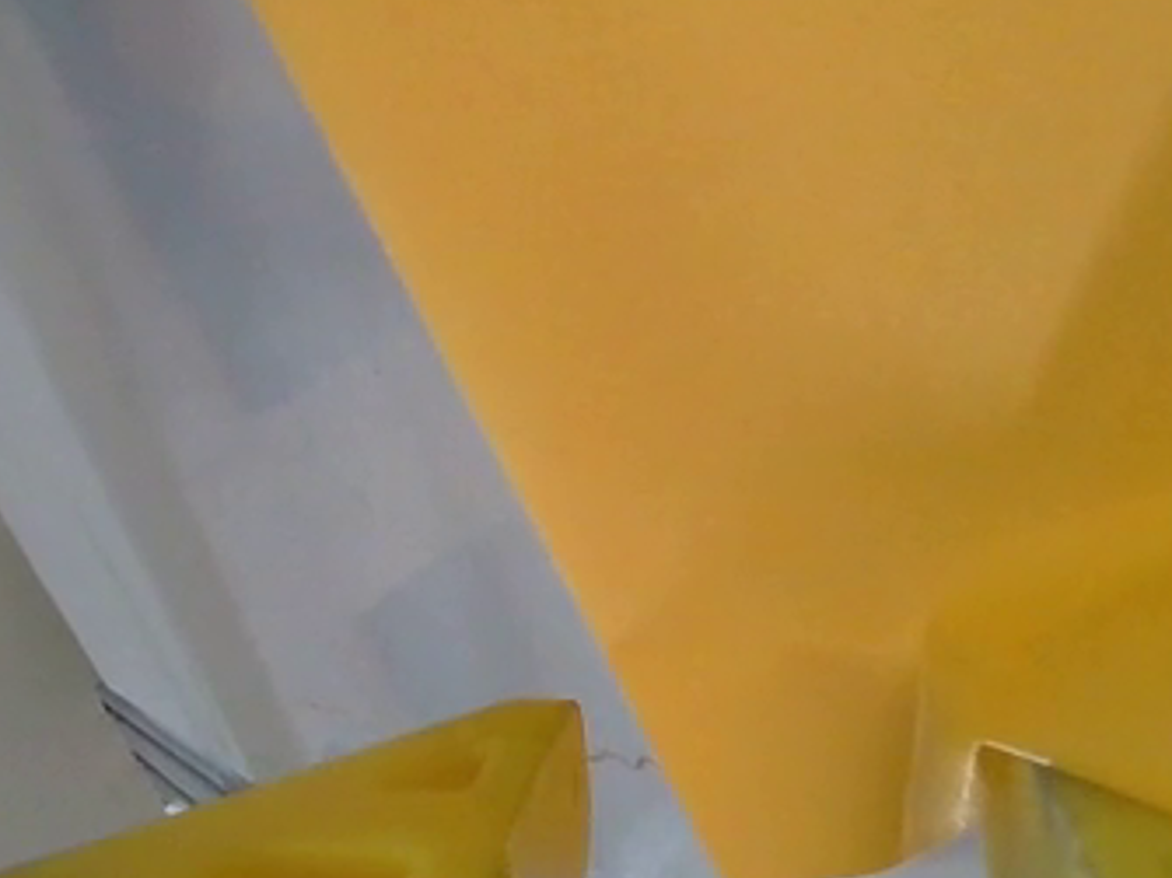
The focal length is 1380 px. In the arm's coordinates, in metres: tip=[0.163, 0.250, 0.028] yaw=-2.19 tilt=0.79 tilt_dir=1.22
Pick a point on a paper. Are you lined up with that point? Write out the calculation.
Paper: pixel (953, 159)
Going straight down, the gripper lands at: (906, 665)
Error right in the picture ≈ -0.003 m
Error up in the picture ≈ 0.041 m
Picture right, in the arm's axes = (cos(yaw), sin(yaw)) = (cos(-2.19), sin(-2.19)) = (-0.580, -0.814)
Picture up, in the arm's axes = (-sin(yaw), cos(yaw)) = (0.814, -0.580)
Move = error right × picture right + error up × picture up = -0.003 × (-0.580, -0.814) + 0.041 × (0.814, -0.580) = (0.035, -0.021) m
Target = tip + move = (0.163, 0.250) + (0.035, -0.021) = (0.198, 0.229) m
Distance to move = √(0.035² + (-0.021)²) = 0.041 m
Lined up (within 0.02 m)? 0.041 ≥ 0.02, so no
